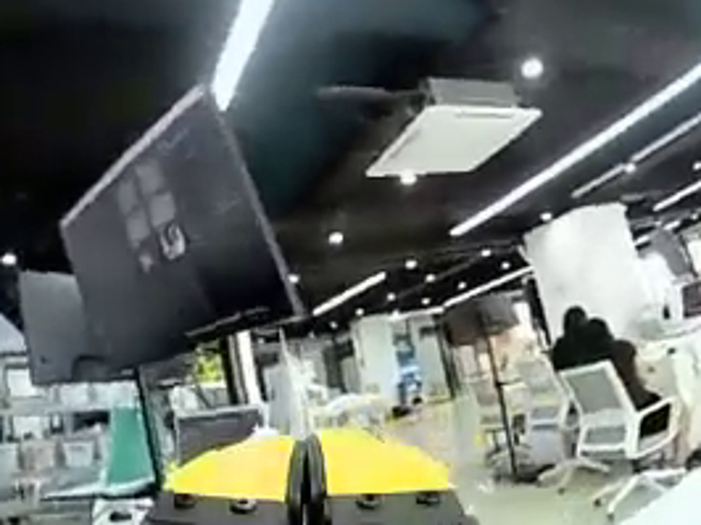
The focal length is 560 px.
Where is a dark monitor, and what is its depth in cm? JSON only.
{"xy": [175, 257], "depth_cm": 86.4}
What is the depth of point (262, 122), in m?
3.547
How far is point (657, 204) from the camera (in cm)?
590.8
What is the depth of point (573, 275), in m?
5.641
